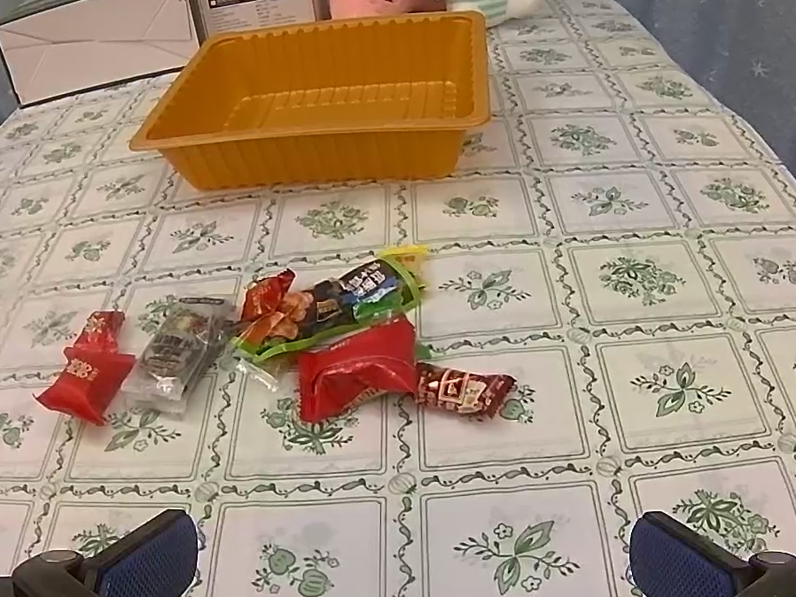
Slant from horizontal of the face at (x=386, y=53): 80°
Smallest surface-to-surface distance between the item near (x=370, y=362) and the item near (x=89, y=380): 114mm
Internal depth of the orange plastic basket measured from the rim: 63mm
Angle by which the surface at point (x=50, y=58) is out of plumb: 3°
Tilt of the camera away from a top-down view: 47°
